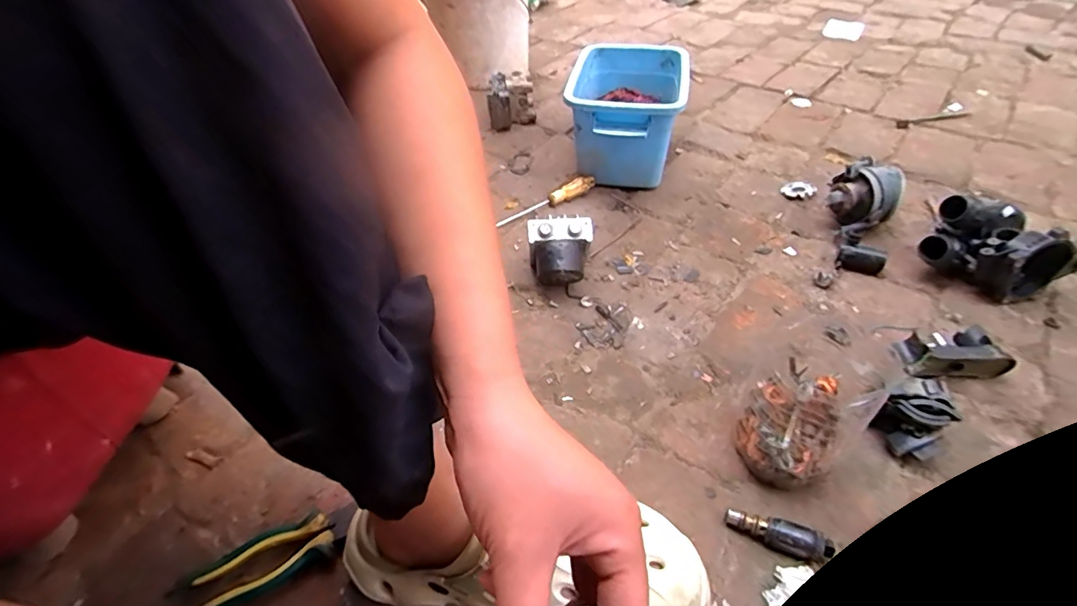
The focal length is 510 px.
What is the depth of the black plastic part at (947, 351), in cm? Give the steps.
Edges: (899, 356), (1013, 356)
True size ≈ 13.3 cm
Size in the image = 1013 - 899 = 114 px
Distance from the camera = focal length × true size / size in the image = 510 × 13.3 / 114 = 59.5 cm
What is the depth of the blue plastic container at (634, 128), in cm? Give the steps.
Edges: (626, 43), (626, 188)
True size ≈ 26.7 cm
Size in the image = 188 - 43 = 145 px
Distance from the camera = focal length × true size / size in the image = 510 × 26.7 / 145 = 93.9 cm
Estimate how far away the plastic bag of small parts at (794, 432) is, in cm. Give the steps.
Edges: (780, 378), (780, 488)
True size ≈ 10.7 cm
Size in the image = 488 - 378 = 110 px
Distance from the camera = focal length × true size / size in the image = 510 × 10.7 / 110 = 49.6 cm
